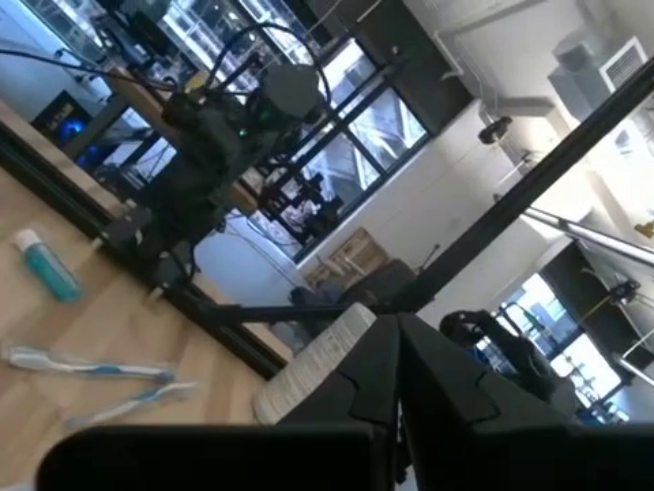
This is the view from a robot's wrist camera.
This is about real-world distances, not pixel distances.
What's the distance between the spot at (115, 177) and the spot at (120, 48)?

around 1.88 m

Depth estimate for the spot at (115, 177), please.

around 2.59 m

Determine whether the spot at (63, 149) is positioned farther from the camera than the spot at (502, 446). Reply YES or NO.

YES

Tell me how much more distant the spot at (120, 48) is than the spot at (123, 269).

around 3.20 m

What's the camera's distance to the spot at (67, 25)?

around 3.86 m

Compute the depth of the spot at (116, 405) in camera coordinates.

around 0.45 m

